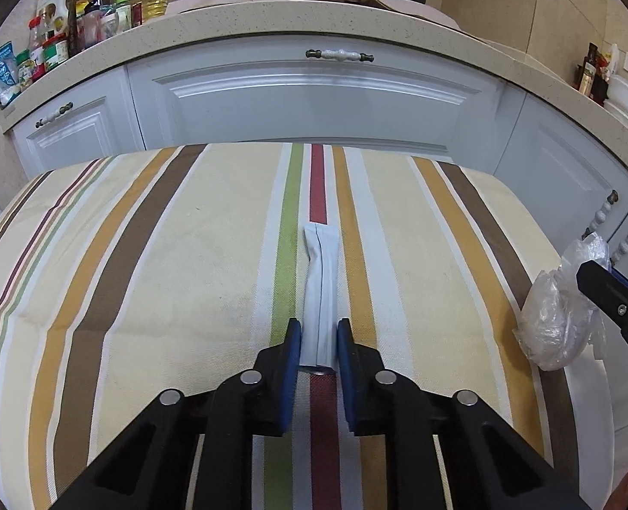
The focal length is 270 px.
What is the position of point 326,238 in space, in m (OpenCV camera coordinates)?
(0.008, -0.010, 0.163)

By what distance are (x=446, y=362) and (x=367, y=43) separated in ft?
1.599

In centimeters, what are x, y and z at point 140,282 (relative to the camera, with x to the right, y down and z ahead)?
(-10.9, 1.6, 13.9)

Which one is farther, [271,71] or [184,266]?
[271,71]

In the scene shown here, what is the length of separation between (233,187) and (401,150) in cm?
46.4

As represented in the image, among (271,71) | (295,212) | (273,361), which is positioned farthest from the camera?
(271,71)

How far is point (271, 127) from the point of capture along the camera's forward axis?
460 mm

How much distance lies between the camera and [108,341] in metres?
0.111

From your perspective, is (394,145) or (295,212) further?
(394,145)

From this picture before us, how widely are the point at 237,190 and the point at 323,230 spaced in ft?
0.273

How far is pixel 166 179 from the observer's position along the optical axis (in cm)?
21.5

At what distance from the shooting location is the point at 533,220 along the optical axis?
0.696 feet

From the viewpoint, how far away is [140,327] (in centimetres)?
12.0

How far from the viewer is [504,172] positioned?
1.638 ft

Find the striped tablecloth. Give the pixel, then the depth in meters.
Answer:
(147, 264), 0.149 meters

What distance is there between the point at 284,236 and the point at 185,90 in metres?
0.412

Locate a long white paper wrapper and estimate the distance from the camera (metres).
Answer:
(321,276), 0.144 metres

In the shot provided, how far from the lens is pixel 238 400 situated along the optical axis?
66 mm

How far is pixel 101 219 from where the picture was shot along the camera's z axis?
0.176m
